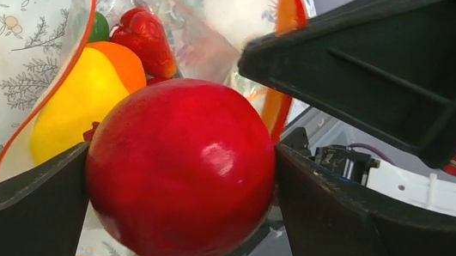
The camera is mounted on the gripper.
* **finger-to-speckled red fruit near 179,165 gap:** 4 cm
